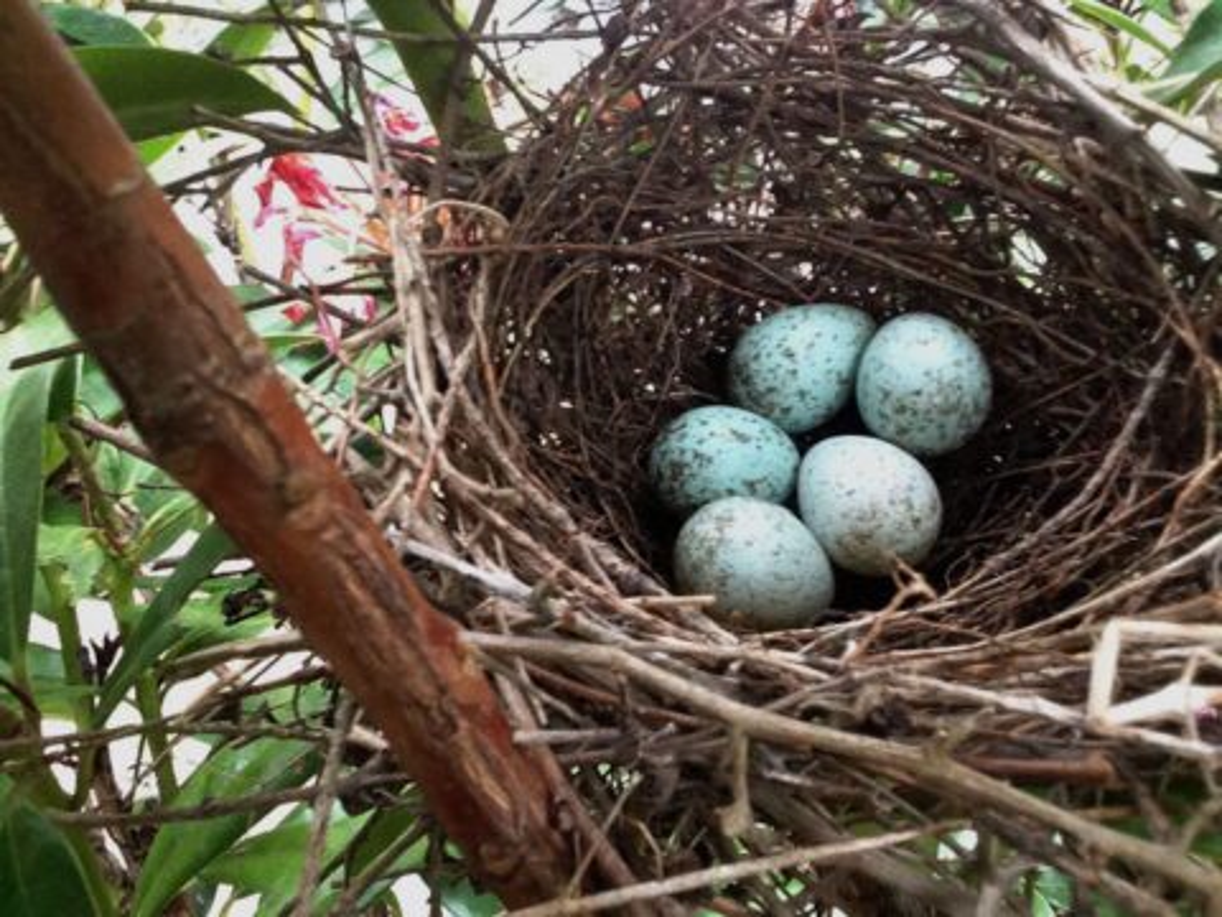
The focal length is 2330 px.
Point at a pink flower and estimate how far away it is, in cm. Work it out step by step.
Position in the image: (296, 187)
Endpoints: (255, 187), (329, 187)
Apparent span = 329 − 255 = 74 px
Actual span ≈ 2.0 cm
Depth = focal length × actual span ÷ apparent span = 2330 × 2.0 ÷ 74 = 63.0 cm
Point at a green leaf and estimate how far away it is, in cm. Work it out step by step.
Position in the image: (171, 87)
Endpoints: (77, 62), (291, 105)
Apparent span = √((291 − 77)² + (105 − 62)²) = 218 px
Actual span ≈ 5.0 cm
Depth = focal length × actual span ÷ apparent span = 2330 × 5.0 ÷ 218 = 53.4 cm
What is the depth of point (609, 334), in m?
0.66
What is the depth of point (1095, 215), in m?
0.61
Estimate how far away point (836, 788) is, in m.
0.43
